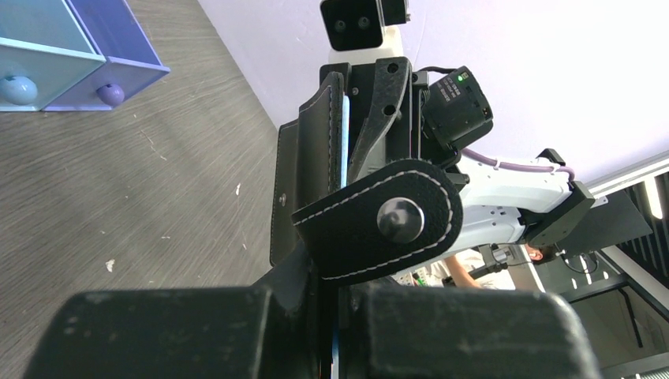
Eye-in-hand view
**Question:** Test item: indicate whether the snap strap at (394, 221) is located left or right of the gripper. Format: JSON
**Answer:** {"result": "right"}

